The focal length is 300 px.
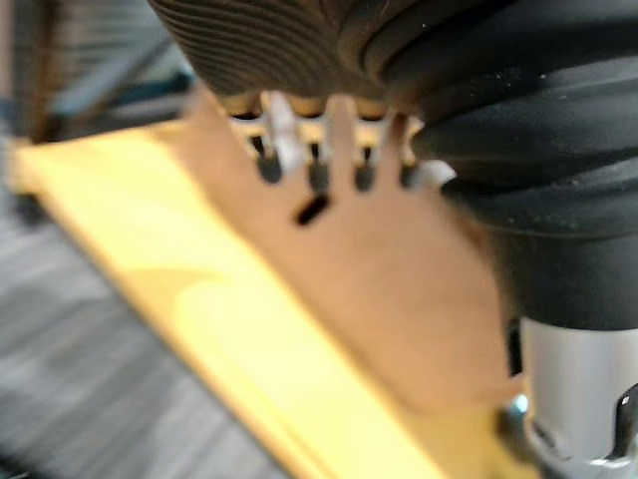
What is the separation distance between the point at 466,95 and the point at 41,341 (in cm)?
55.6

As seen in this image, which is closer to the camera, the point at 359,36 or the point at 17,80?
the point at 359,36

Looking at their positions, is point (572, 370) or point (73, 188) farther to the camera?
point (73, 188)

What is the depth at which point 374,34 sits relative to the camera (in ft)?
0.252

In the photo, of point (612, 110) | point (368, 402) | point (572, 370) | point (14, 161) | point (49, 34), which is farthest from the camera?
point (368, 402)

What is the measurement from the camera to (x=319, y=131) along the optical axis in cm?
16.7

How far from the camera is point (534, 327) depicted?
100 millimetres

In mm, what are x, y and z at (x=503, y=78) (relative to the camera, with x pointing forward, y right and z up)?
(64, 37, 36)

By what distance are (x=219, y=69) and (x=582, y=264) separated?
0.122 metres

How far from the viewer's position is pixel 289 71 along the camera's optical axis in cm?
10.3

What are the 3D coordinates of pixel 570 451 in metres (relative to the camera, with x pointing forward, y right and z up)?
(0.110, 0.089, -0.074)

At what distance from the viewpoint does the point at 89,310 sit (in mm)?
450

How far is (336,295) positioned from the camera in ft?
1.417

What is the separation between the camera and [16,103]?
299 millimetres

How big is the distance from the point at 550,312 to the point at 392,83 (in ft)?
0.276

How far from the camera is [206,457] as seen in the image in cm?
46.7

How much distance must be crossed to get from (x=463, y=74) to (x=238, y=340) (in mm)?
396

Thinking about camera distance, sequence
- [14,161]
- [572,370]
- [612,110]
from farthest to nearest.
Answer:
[14,161]
[572,370]
[612,110]

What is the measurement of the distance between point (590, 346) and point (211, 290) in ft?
1.275

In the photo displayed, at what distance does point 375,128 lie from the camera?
6.09 inches

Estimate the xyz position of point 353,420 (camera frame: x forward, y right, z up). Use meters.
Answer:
(0.437, 0.036, -0.249)

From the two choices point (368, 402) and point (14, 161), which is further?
point (368, 402)

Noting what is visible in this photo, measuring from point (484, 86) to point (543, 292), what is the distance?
0.064 metres
